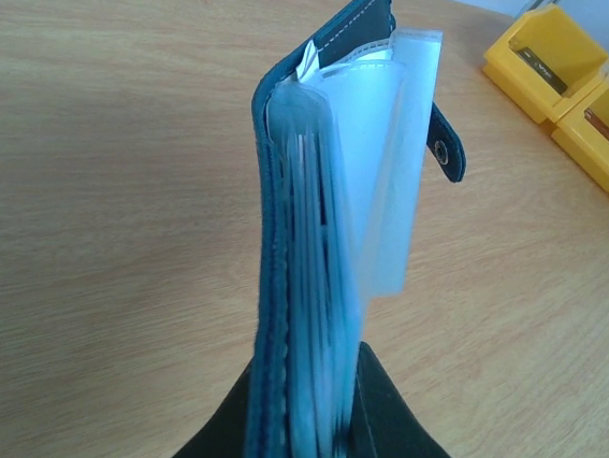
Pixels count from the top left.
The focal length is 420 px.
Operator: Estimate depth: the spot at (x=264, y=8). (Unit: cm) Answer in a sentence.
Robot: The range from the camera to the spot at (x=264, y=8) is 38.9 cm.
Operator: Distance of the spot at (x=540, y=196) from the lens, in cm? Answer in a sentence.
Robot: The distance between the lens and the spot at (x=540, y=196) is 43.5 cm.
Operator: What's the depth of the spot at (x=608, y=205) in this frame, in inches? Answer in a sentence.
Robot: The spot at (x=608, y=205) has a depth from the camera of 19.7 in.
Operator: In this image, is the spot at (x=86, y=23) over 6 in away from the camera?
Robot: Yes
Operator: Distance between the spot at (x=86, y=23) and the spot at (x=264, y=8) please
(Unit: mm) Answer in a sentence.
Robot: The spot at (x=264, y=8) lies at a distance from the spot at (x=86, y=23) of about 168 mm.
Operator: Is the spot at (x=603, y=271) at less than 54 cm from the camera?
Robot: Yes
